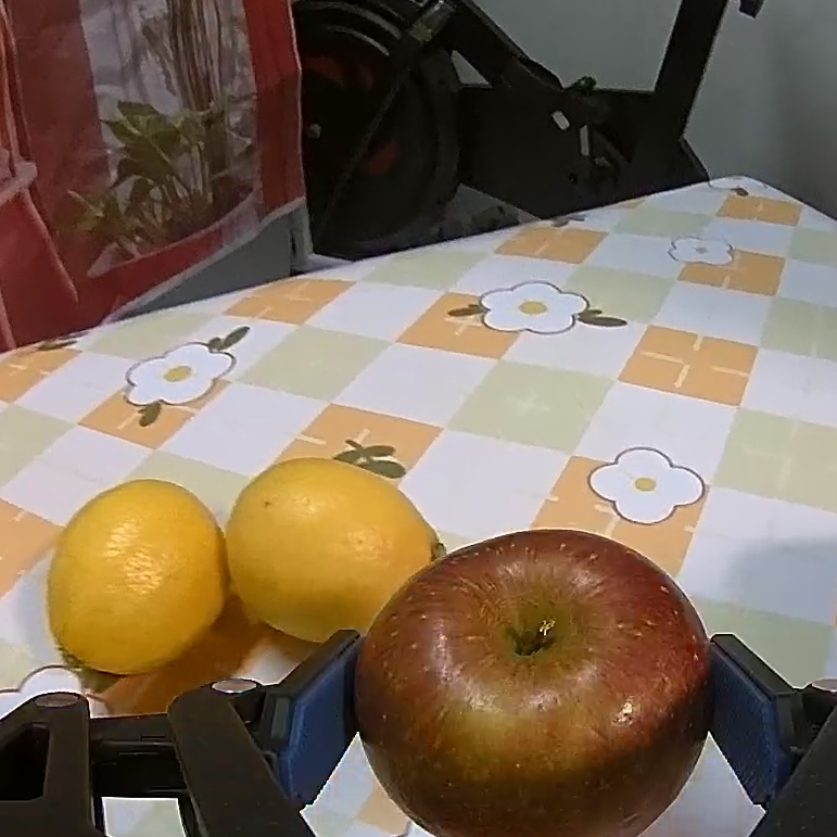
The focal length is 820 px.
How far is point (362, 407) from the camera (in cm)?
34.9
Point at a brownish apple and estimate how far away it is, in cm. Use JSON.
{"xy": [532, 684], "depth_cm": 11.8}
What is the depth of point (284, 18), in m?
1.092
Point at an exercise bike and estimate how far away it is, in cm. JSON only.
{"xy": [398, 130], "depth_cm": 125.8}
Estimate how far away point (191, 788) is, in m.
0.075
